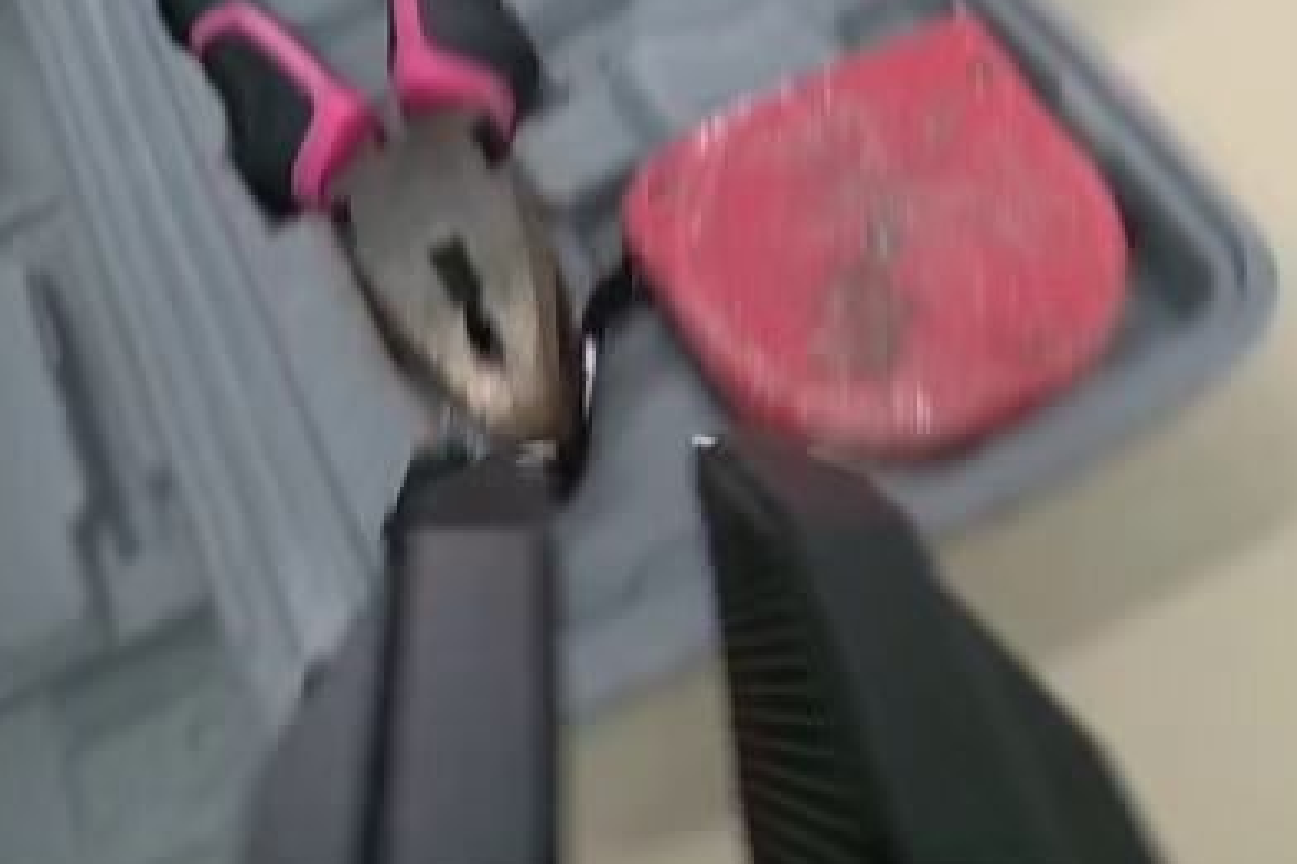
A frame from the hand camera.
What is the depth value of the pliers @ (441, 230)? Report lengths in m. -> approx. 0.192 meters
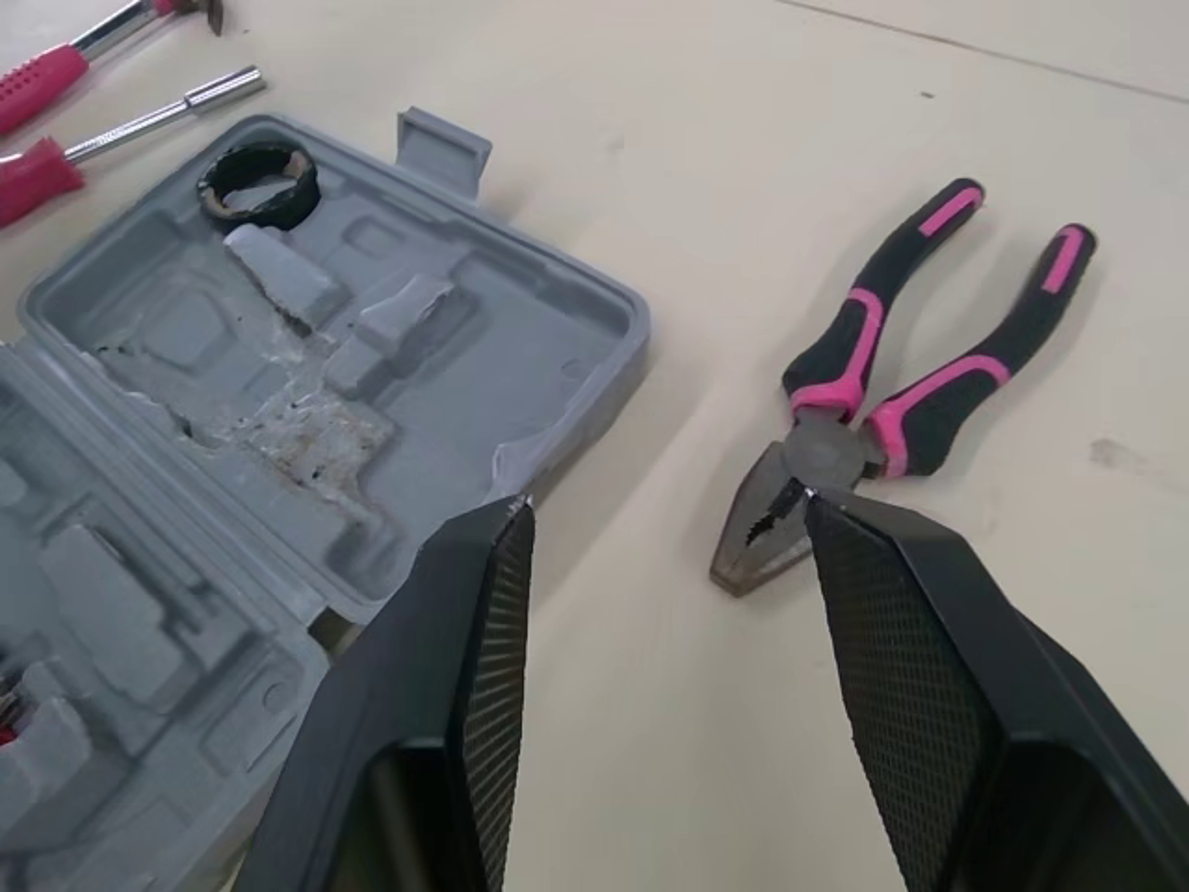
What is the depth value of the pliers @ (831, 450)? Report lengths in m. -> approx. 0.198 meters
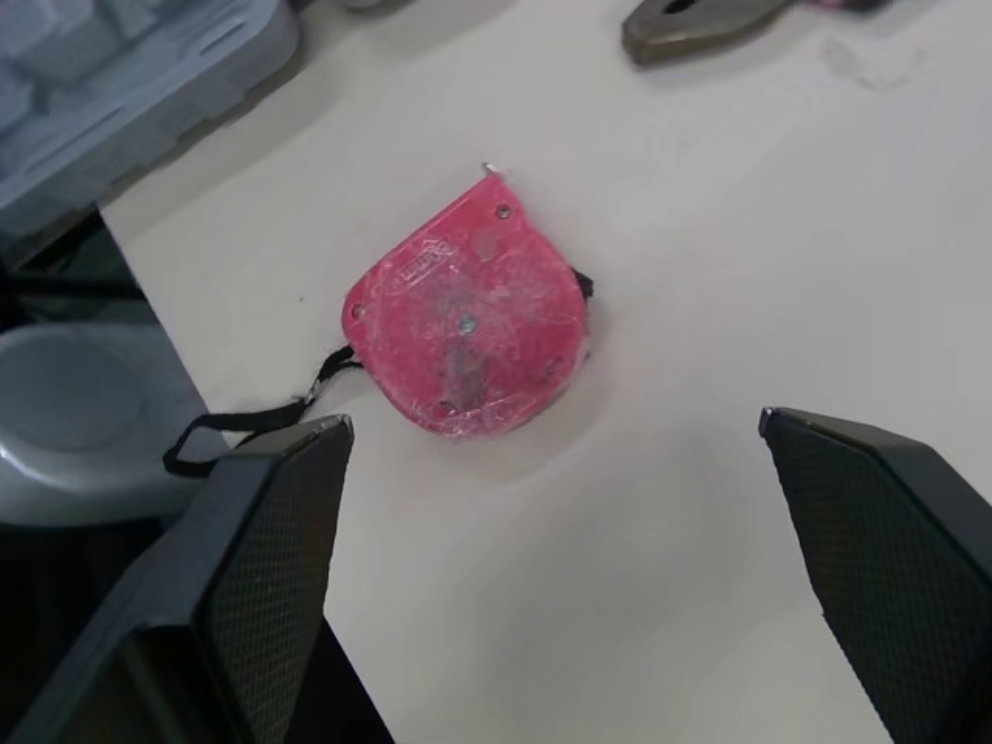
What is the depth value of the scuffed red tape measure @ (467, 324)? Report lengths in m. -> approx. 0.157 meters
